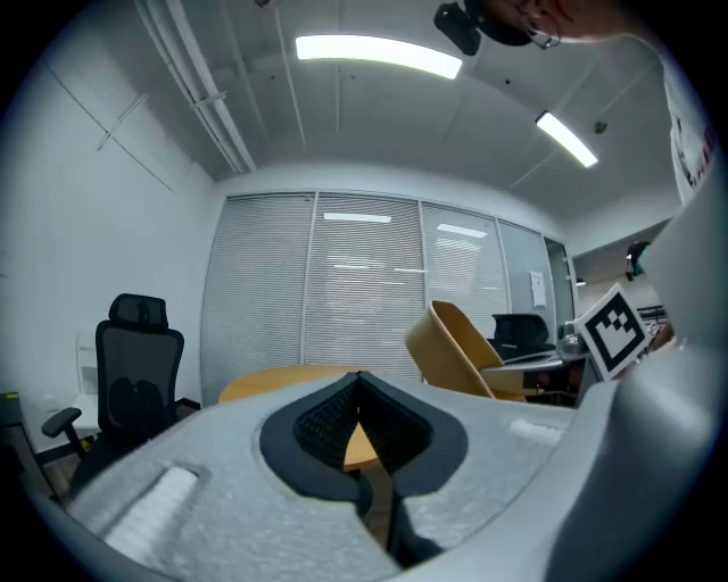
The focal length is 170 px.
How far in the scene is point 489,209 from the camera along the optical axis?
6.060 ft

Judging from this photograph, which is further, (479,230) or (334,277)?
(479,230)

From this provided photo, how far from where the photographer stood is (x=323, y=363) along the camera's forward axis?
139.7cm

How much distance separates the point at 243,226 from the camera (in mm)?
1543

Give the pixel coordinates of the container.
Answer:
(455, 348)

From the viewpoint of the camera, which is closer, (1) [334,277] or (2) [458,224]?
(1) [334,277]

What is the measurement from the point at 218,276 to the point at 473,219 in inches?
113.99

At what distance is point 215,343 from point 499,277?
3106mm

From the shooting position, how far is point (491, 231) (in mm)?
1781

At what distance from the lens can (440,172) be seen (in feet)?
6.08

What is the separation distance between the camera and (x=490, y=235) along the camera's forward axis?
1766mm

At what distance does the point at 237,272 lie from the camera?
1461mm

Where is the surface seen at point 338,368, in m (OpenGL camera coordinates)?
(-0.185, -0.594, -1.203)

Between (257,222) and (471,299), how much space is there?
2.36m

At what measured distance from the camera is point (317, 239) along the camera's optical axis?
157.3 centimetres

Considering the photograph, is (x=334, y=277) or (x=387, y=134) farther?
(x=387, y=134)

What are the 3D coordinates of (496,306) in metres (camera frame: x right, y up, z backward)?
(1.470, -0.189, -1.616)

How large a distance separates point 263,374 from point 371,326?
0.92 m
